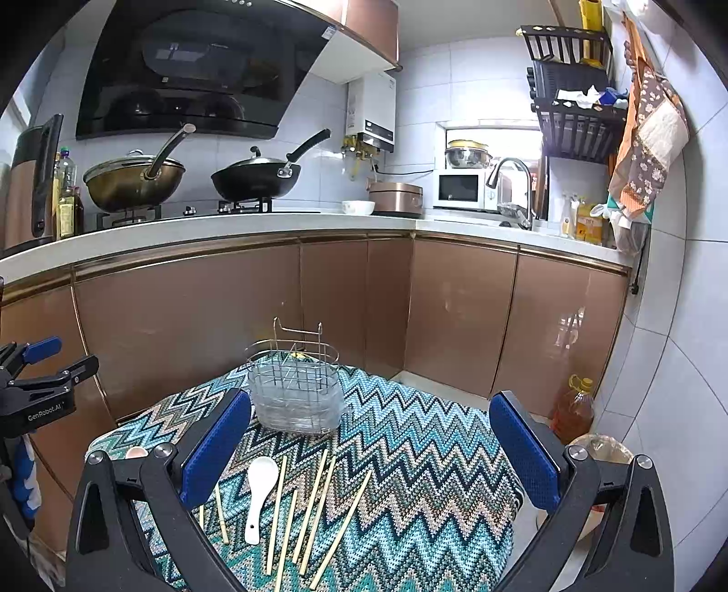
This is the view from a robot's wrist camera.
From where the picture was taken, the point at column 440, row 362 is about 1238 millimeters away.
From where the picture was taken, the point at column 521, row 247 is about 907 millimeters away.
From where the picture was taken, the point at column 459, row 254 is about 1067 millimeters away.
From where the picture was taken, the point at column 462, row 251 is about 1054 millimeters away.
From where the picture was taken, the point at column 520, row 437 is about 81 millimeters away.
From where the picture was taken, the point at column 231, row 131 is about 886 millimeters away.
